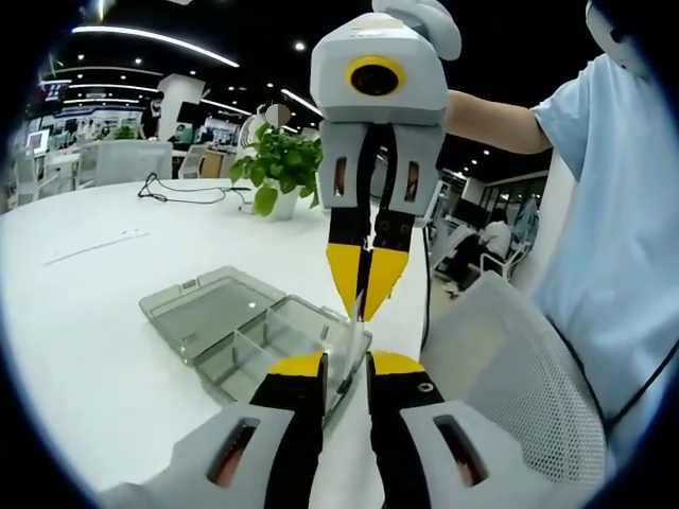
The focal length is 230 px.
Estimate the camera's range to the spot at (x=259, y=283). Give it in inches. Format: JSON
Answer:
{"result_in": 11.6}
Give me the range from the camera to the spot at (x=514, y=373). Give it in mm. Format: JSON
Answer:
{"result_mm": 173}
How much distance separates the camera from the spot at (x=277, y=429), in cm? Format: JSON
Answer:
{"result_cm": 4.8}
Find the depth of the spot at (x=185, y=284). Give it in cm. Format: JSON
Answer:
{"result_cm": 23.4}
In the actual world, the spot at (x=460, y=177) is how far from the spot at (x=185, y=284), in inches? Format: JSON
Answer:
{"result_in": 245.5}
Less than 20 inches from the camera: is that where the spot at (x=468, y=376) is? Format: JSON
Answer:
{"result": true}
